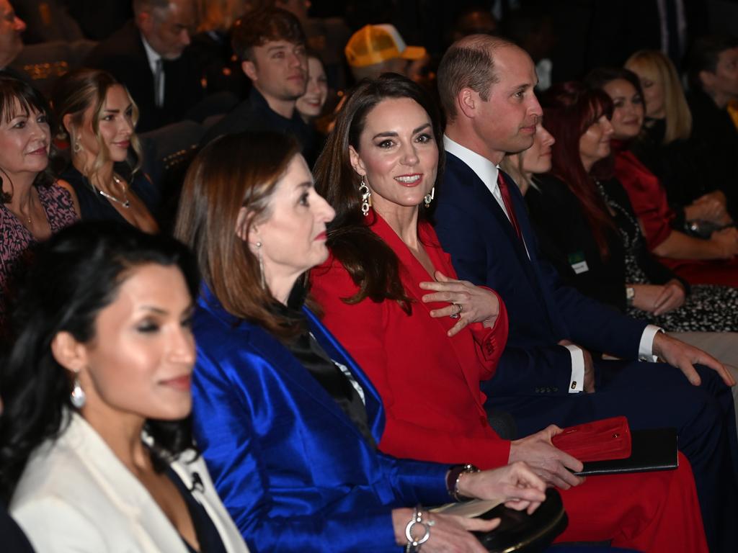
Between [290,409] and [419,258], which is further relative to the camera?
[419,258]

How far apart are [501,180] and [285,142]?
1.31 m

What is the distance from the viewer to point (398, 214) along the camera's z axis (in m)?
2.47

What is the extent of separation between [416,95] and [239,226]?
86 cm

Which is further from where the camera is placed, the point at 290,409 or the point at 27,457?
the point at 290,409

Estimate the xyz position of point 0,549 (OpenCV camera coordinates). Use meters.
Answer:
(-0.52, 0.38, 1.31)

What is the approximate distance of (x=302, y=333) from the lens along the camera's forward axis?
1.86m

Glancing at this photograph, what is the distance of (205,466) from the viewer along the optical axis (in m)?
1.64

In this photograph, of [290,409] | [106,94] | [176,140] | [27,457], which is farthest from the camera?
[176,140]

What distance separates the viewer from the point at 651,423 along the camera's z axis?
266 centimetres

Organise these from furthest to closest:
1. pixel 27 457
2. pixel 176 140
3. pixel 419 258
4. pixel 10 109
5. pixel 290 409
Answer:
1. pixel 176 140
2. pixel 10 109
3. pixel 419 258
4. pixel 290 409
5. pixel 27 457

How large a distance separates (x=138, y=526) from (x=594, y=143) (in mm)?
2839

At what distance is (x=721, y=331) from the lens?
3482 millimetres

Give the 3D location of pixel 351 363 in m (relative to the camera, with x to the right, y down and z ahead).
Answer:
(-0.04, 0.18, 1.94)

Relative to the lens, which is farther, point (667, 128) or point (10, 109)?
point (667, 128)

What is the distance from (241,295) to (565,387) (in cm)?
124

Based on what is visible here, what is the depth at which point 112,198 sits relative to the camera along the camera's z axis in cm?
374

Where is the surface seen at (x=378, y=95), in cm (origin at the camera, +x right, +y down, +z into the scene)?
(2, -47, 241)

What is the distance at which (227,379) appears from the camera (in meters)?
1.70

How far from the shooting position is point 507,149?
293 cm

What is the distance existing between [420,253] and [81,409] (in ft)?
3.95

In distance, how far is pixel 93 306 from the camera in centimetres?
141

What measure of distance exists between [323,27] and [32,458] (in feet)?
20.3
